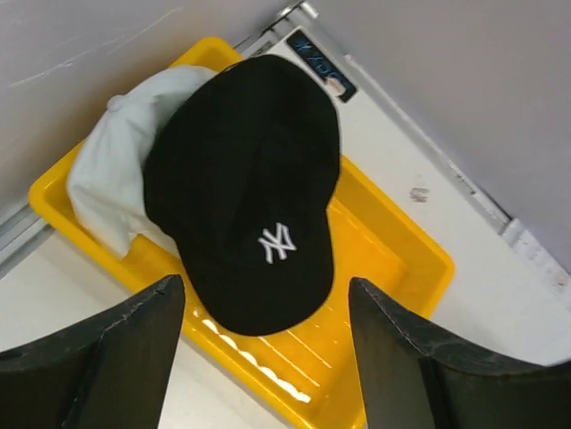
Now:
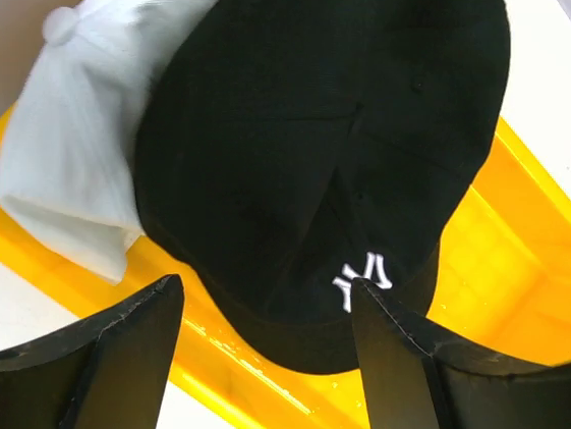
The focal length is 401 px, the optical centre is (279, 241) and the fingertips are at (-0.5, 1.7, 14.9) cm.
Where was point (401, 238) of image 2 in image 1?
[296, 217]
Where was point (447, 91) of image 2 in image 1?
[310, 138]
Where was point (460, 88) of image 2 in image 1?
[317, 136]
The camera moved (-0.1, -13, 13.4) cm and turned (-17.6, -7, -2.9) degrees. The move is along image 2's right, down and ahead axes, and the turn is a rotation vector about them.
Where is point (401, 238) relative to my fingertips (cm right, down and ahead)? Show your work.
Same point in image 1: (296, 217)
Lens distortion: small
Corrected for the turn = (296, 217) rotated by (17.6, 7, 2.9) degrees = (354, 88)
Parallax in y = 88 − 238 = -150 px
Pixels from centre = 88 − 241 = -153 px
Depth = (focal length × move down − pixels from centre × move ahead) / parallax = (401 × (-13) − (-153) × 13.4) / (-150) = (-5213 − (-2050.2)) / (-150) = -3162.8 / (-150) = 21.1 cm
Right of the camera = (x − centre x) × depth / focal length = (401 − 279) × 21.1 / 401 = 6.4 cm
Down from the camera = (y − centre y) × depth / focal length = (238 − 241) × 21.1 / 401 = -0.2 cm
Offset = (right, down, depth) − fingertips = (6.4, -0.2, 21.1) − (-0.5, 1.7, 14.9) = (6.9, -1.9, 6.2) cm
Between the fingers? no
